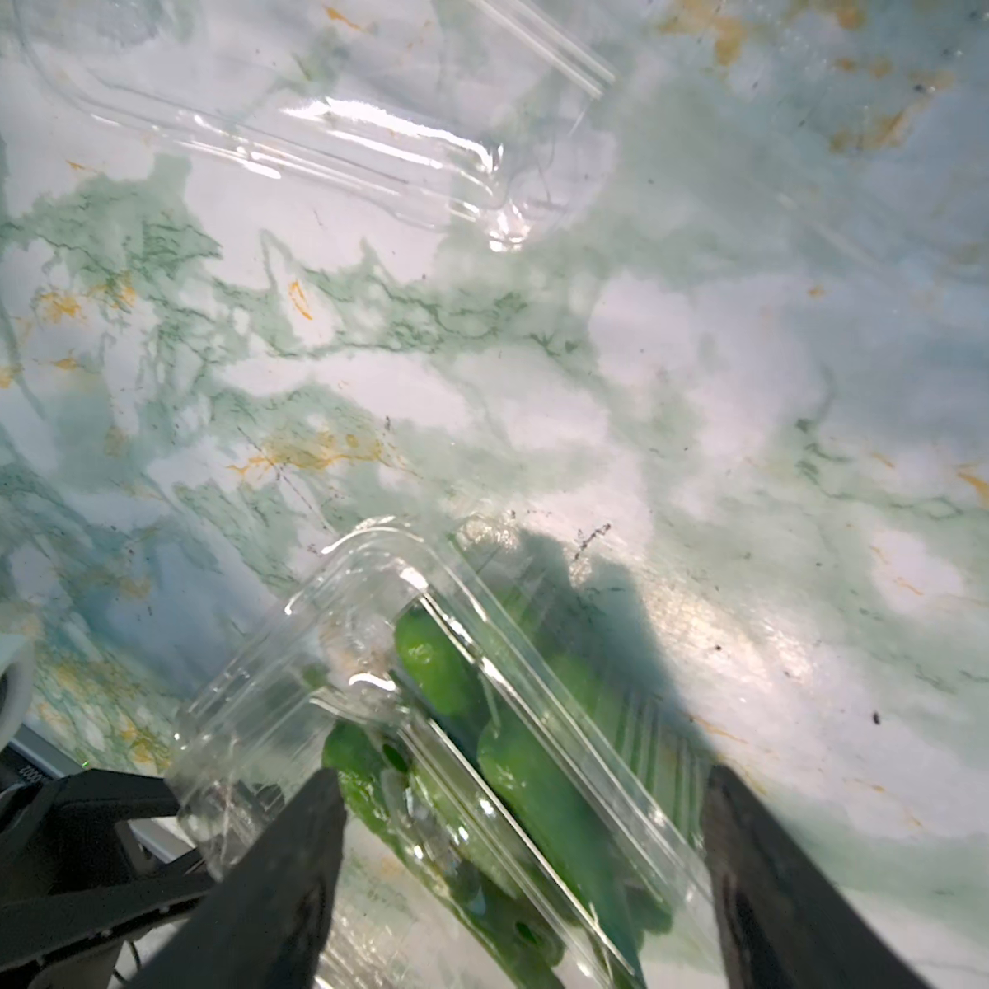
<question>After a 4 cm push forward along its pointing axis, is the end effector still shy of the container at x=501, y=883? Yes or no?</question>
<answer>No</answer>
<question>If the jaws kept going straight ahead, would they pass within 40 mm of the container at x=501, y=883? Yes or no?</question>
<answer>No</answer>
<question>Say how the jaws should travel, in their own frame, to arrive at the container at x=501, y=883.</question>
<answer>0.1 cm to the left, 6.6 cm down and 2.5 cm forward</answer>
